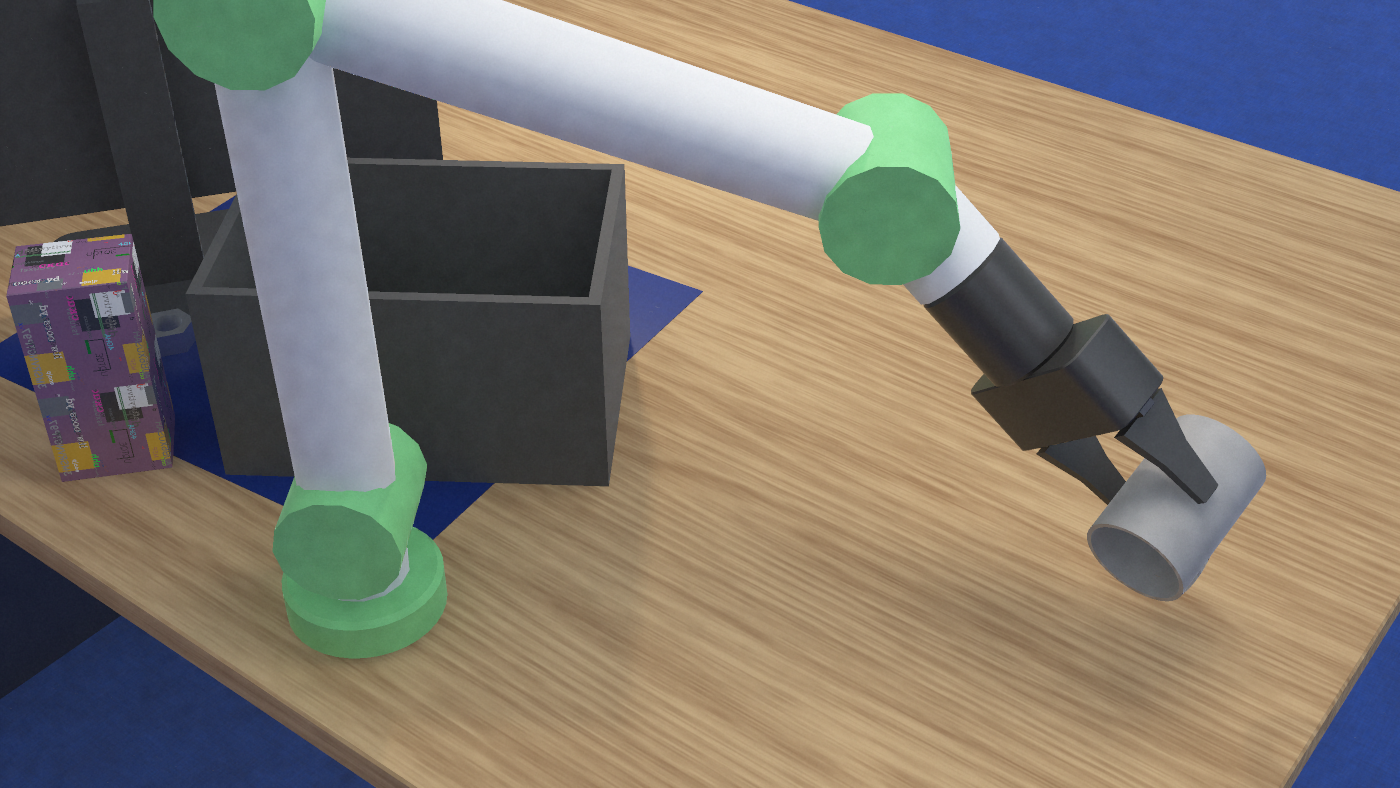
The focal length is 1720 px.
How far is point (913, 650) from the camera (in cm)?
119.3
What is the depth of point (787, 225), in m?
1.633
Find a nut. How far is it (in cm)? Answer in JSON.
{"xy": [173, 331], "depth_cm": 146.2}
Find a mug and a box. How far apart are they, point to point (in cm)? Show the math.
Mug: at (1176, 514), depth ≈ 108.6 cm
Box: at (93, 356), depth ≈ 127.5 cm
Offset in the image plane ≈ 75.6 cm
Depth offset = 127.5 − 108.6 = 18.9 cm
Distance = √(offset in the image plane² + depth offset²) = √(75.6² + 18.9²) = 77.9 cm
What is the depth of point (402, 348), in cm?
126.1
